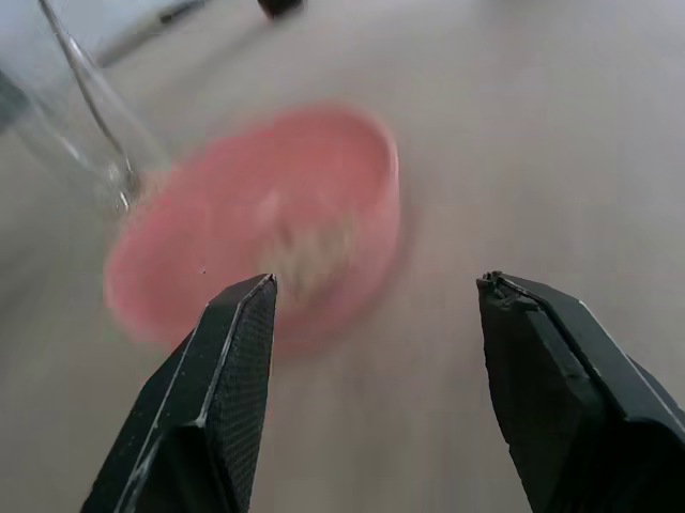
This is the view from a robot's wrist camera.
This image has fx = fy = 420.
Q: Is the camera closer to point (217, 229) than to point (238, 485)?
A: no
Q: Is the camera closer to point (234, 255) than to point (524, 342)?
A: no
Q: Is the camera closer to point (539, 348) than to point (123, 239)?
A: yes
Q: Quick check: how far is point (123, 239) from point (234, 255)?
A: About 0.056 metres.
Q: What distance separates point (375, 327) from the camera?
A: Approximately 0.173 metres.
